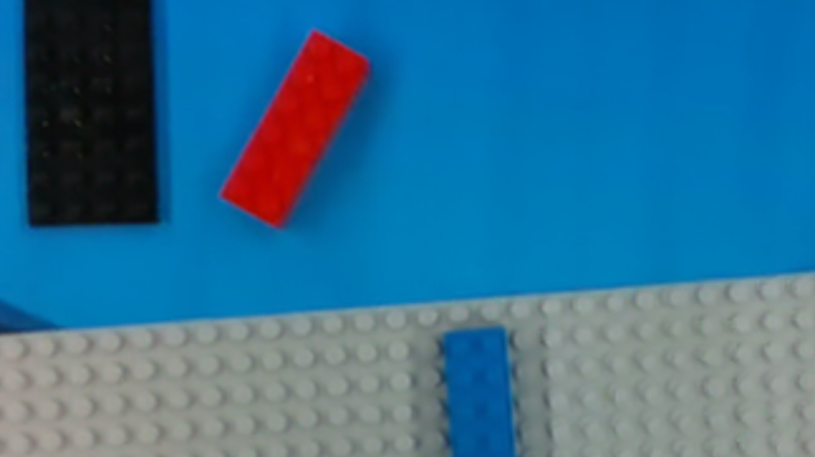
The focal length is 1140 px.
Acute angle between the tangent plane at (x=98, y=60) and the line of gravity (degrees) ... 90°
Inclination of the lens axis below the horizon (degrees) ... 83°
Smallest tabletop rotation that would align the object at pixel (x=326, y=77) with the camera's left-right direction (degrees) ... 60°
